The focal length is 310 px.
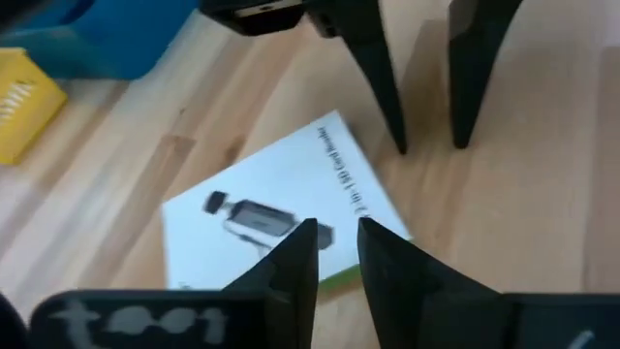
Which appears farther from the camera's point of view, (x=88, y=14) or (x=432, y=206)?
(x=88, y=14)

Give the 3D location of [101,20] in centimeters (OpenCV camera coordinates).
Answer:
(-17.5, -13.0, 25.8)

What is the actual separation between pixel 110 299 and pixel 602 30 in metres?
0.231

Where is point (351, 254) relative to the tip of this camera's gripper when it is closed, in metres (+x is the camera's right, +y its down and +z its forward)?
(0.008, 0.016, 0.034)

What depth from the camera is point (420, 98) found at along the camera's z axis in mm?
180

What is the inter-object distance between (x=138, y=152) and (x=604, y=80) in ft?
0.980

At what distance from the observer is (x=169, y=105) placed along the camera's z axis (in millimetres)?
268

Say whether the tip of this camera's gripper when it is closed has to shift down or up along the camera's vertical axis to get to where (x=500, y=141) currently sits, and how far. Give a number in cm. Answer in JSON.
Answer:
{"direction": "up", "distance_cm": 3.7}

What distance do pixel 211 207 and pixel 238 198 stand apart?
0.72 inches

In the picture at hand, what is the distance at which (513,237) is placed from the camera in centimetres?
13.0

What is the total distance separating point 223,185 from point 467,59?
145 millimetres

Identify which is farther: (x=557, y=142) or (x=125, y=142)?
(x=125, y=142)

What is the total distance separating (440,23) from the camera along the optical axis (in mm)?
202

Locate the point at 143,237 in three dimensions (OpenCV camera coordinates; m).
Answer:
(-0.110, 0.039, 0.205)

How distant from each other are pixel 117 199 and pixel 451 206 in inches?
8.92

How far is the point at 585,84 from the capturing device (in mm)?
150

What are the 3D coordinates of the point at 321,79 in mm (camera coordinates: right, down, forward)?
(6, -67, 217)

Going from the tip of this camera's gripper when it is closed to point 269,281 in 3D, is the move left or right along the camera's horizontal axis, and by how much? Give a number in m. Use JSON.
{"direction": "left", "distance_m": 0.019}

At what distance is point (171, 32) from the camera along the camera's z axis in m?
0.315

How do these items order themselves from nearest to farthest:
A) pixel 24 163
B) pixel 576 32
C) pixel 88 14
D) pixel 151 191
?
pixel 576 32 < pixel 151 191 < pixel 88 14 < pixel 24 163

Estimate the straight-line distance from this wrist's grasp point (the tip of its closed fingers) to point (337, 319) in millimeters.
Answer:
53

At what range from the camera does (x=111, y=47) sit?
27.3cm

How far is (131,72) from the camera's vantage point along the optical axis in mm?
298

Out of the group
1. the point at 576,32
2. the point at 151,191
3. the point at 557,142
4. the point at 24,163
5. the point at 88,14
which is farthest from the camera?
the point at 24,163

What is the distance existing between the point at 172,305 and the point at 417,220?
5.13 inches

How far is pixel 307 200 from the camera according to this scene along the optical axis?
165 mm

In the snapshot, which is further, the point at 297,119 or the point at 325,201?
the point at 297,119
